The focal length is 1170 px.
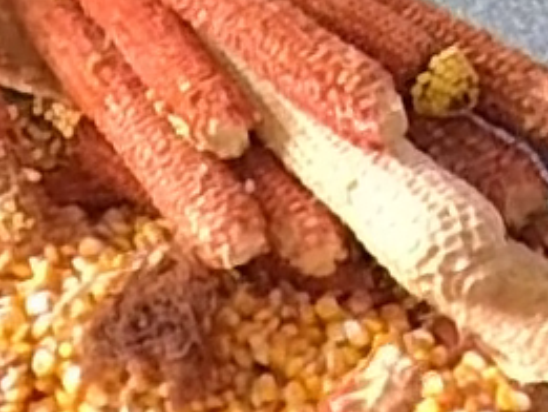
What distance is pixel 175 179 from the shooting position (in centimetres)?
47.4

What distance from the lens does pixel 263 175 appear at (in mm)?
482

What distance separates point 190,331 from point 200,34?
0.128 m

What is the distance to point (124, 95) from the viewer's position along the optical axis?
1.626 ft

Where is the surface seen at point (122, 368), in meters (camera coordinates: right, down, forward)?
(-0.060, 0.064, 0.468)

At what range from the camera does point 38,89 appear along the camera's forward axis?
54.8 centimetres

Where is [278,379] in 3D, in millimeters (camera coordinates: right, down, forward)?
(2, 68, 466)

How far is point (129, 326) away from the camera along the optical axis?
0.444 meters

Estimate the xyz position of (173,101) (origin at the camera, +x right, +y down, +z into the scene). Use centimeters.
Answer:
(-4.1, -4.2, 47.2)

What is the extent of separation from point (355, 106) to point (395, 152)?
0.025 metres

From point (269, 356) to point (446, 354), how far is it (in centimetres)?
7.2

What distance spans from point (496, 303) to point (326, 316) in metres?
0.074

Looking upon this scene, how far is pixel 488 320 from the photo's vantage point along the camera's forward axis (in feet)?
1.497

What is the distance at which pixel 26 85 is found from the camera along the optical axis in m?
0.548

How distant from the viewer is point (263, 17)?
0.458 metres

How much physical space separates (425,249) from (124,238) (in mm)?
147

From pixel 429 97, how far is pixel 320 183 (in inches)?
2.30

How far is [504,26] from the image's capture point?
114.0 centimetres
